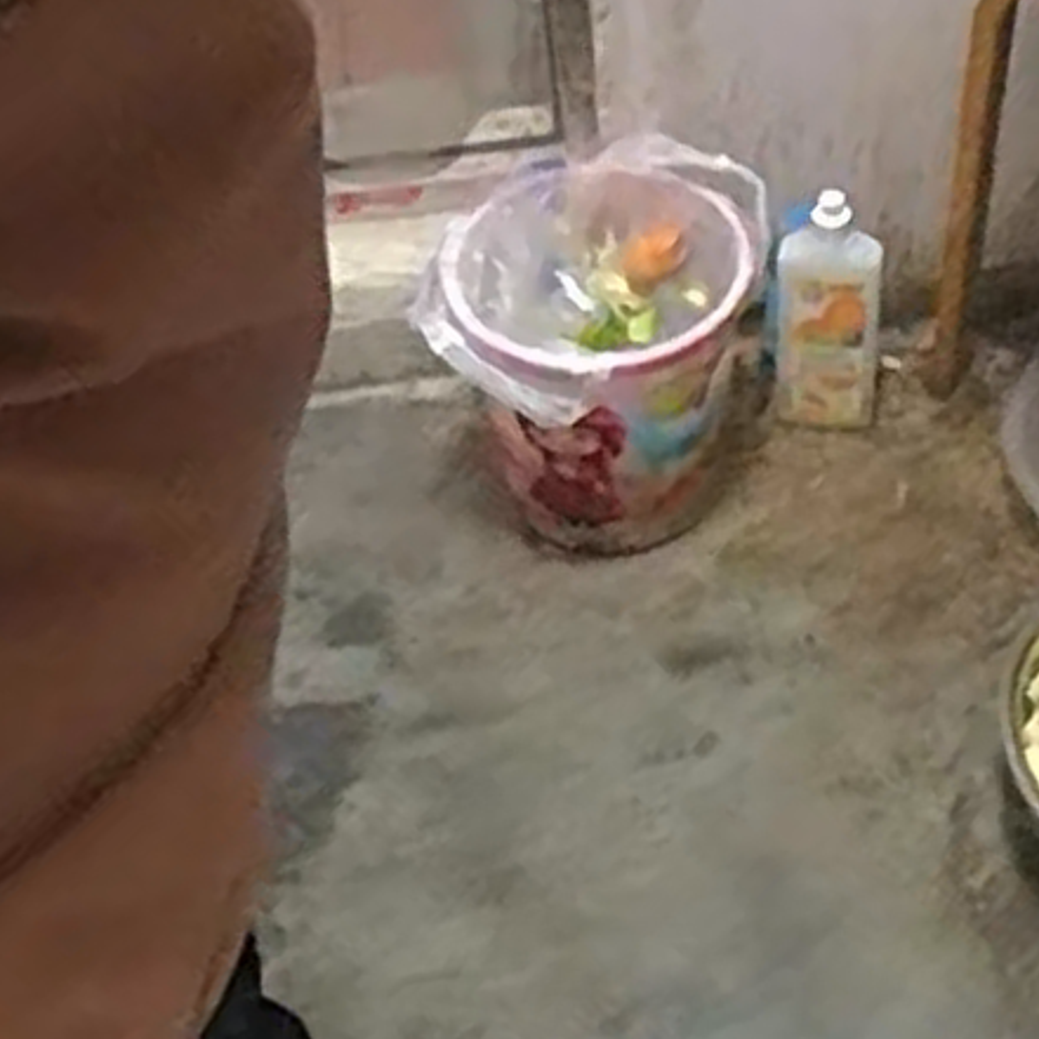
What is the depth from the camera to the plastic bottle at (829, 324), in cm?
123.3
